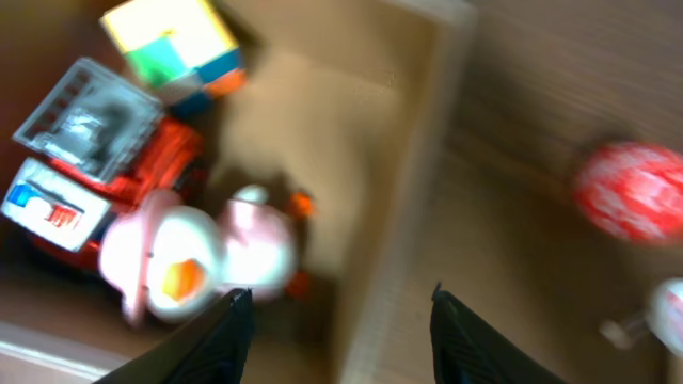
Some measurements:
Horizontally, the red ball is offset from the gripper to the right.
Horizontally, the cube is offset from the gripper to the left.
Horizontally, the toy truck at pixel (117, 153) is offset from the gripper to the left.
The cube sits 18.1 cm from the camera.
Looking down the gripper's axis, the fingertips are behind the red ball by 12.2 cm.
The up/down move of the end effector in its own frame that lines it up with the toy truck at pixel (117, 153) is 2.3 cm up.
